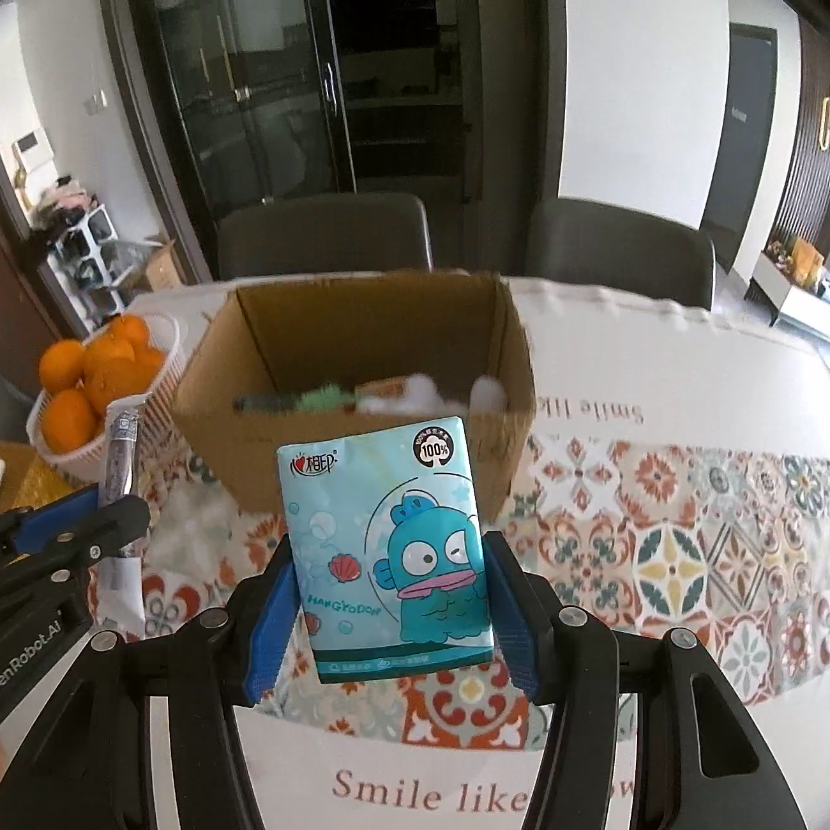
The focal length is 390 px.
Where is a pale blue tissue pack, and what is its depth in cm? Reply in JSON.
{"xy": [385, 548], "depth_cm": 9.7}
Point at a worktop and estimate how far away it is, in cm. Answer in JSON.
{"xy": [673, 543], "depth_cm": 29.3}
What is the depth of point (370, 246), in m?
0.56
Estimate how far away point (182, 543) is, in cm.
34.2
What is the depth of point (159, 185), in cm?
116.4
